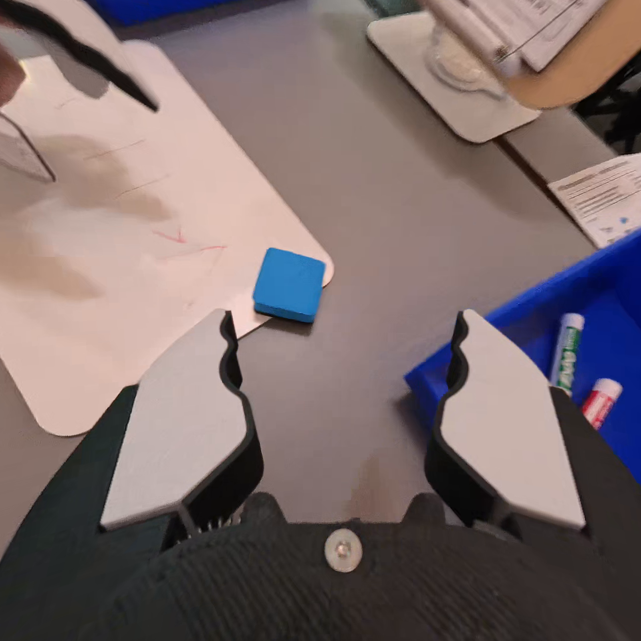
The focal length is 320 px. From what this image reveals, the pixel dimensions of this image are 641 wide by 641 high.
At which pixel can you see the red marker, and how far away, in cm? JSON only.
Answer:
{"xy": [602, 401], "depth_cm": 25.5}

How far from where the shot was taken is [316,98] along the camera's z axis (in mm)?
366

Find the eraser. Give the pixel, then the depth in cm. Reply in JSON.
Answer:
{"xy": [290, 284], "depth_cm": 25.0}

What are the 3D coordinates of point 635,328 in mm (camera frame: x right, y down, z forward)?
(335, 9, 316)

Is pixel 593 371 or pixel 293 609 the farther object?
pixel 593 371

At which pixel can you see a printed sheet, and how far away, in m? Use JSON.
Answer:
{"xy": [621, 195], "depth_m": 0.397}

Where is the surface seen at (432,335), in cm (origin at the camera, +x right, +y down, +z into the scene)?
(10.1, 1.5, 27.9)

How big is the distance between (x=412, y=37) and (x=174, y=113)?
34.3cm

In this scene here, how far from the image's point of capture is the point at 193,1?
0.376m

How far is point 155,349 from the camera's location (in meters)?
0.238

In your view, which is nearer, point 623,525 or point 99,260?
point 623,525

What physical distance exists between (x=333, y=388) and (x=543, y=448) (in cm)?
18.8

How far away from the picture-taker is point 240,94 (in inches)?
13.68

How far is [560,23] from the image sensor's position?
0.256m

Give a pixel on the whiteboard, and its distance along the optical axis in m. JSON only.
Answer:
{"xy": [105, 253], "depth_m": 0.259}

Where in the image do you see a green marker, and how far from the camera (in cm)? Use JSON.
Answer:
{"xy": [567, 353], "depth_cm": 26.9}

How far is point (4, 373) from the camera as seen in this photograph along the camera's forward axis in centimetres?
22.0

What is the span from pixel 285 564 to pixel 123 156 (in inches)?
13.48

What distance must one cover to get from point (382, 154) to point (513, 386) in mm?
335

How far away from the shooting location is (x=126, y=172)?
28.9cm

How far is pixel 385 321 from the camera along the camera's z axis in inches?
10.89

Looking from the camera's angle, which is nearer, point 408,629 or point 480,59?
point 408,629
